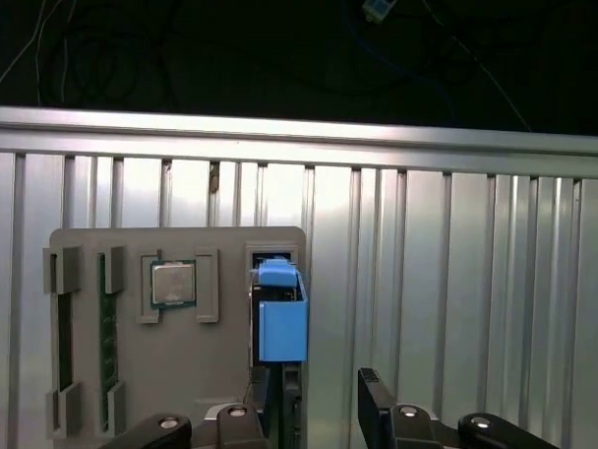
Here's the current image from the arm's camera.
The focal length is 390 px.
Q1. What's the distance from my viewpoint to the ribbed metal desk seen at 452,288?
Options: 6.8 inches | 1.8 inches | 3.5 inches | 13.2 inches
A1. 13.2 inches

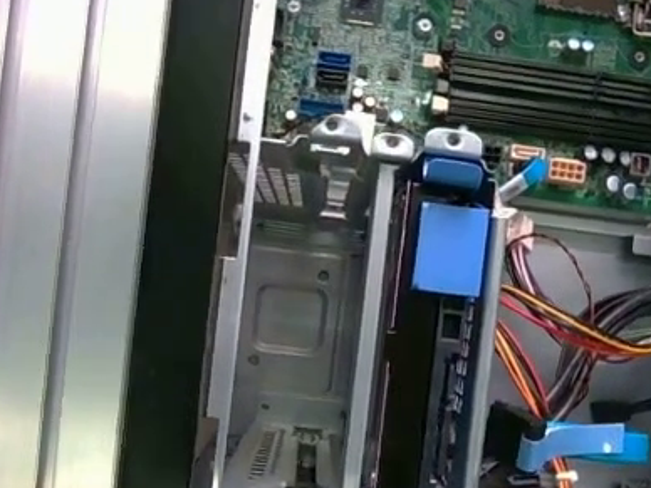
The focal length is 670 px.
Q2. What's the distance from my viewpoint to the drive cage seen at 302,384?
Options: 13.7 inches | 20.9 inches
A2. 13.7 inches

